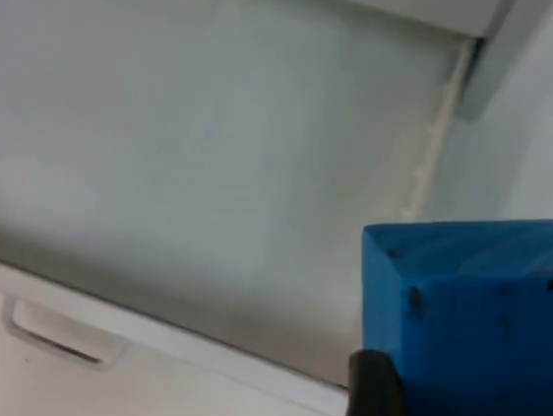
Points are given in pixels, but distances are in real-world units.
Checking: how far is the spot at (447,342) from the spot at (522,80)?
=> 11.8 in
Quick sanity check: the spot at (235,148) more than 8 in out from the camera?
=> yes
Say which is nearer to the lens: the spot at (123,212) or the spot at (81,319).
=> the spot at (81,319)
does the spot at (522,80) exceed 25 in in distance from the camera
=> no
